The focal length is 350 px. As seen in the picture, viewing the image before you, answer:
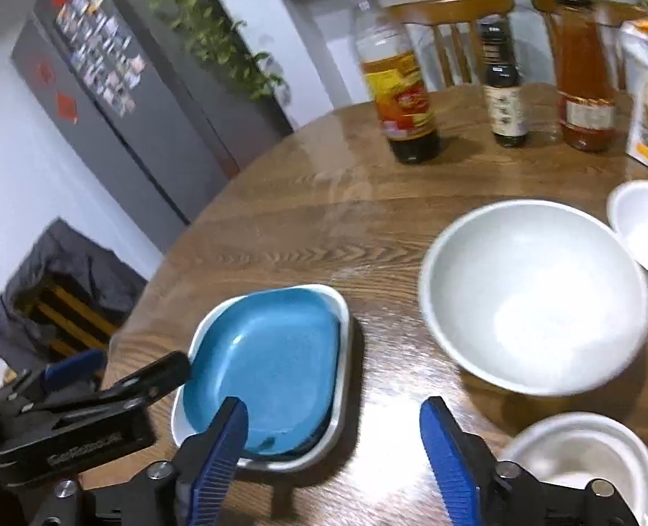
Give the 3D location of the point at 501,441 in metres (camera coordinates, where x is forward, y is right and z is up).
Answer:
(0.166, 0.107, -0.103)

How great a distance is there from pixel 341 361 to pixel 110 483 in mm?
287

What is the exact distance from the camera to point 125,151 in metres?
1.271

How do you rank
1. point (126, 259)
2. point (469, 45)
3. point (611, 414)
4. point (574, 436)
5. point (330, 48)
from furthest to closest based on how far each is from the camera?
point (126, 259) → point (330, 48) → point (469, 45) → point (611, 414) → point (574, 436)

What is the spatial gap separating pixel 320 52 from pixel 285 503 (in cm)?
147.7

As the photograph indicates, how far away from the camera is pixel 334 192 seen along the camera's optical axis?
16.63 inches

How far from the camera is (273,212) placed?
1.480ft

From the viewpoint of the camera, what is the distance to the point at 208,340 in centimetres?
28.2

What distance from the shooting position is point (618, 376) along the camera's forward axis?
15.5 centimetres

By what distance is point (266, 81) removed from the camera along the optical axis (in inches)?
49.75

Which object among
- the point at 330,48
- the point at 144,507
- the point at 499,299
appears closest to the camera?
the point at 144,507

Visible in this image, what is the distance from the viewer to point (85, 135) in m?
1.253

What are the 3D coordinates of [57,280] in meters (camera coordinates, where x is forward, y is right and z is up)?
(0.750, -0.736, -0.018)

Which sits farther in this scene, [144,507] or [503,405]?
[503,405]

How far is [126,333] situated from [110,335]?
0.585 m

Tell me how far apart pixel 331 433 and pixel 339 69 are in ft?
4.960

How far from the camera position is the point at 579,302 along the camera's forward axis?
18.8 centimetres

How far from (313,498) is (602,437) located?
17.6cm

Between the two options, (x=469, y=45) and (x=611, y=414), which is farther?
(x=469, y=45)

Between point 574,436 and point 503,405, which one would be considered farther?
point 503,405

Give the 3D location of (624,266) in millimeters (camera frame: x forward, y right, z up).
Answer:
(154, 184, 7)

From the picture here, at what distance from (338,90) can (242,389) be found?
1411 millimetres

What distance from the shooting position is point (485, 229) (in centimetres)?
22.2
